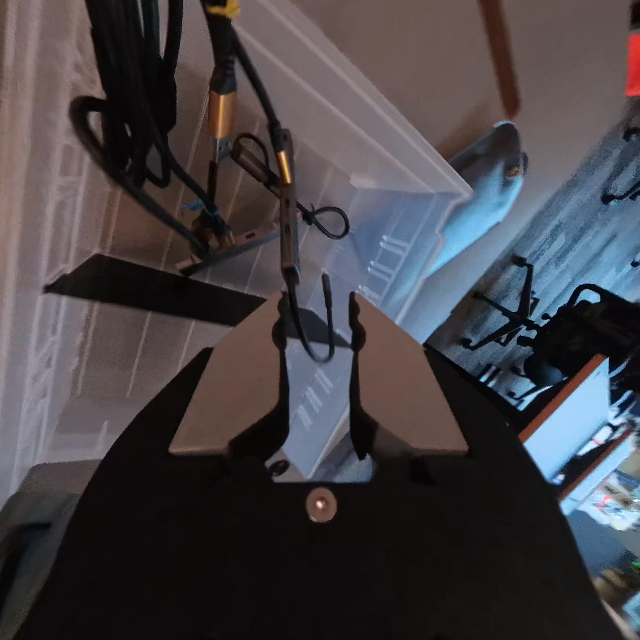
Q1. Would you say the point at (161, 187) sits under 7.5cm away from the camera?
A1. no

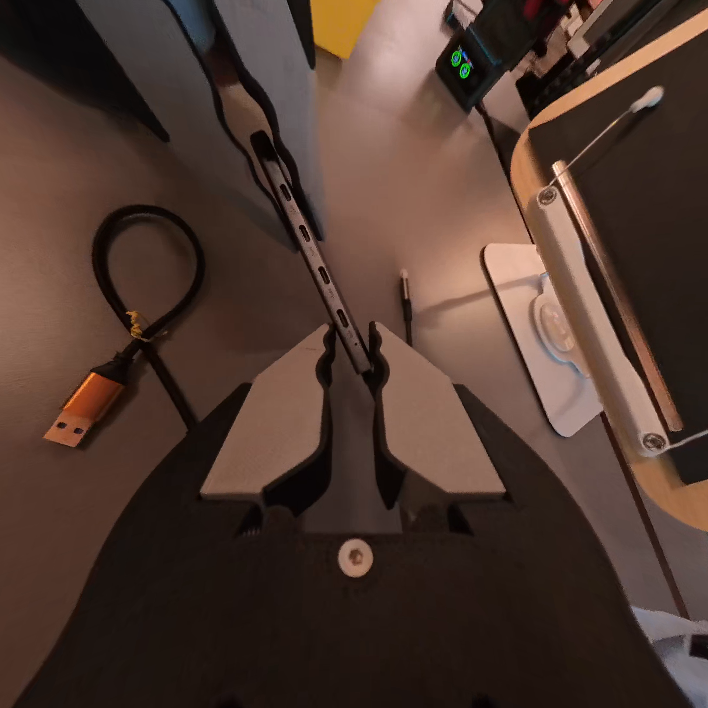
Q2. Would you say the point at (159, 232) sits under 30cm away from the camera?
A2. yes

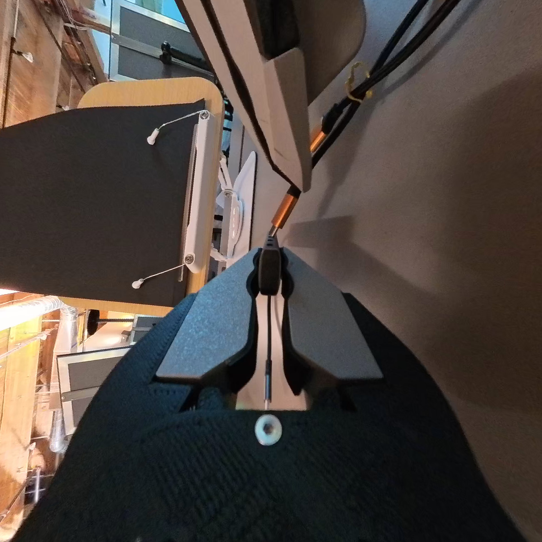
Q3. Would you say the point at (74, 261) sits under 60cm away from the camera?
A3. yes

